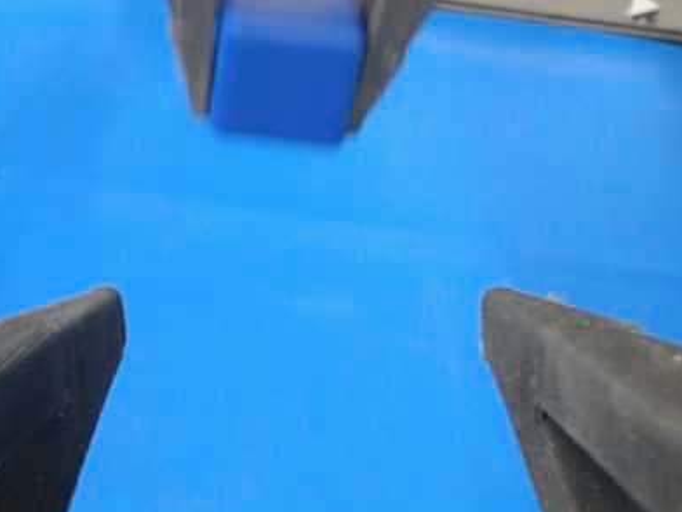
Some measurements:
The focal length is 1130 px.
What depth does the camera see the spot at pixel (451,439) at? 50.7 centimetres
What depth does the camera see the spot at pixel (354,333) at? 54.8 centimetres
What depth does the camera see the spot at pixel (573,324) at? 13.6 centimetres
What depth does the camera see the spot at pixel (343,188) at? 63.0 centimetres
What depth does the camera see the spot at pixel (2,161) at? 59.8 centimetres
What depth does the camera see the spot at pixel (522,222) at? 63.4 centimetres
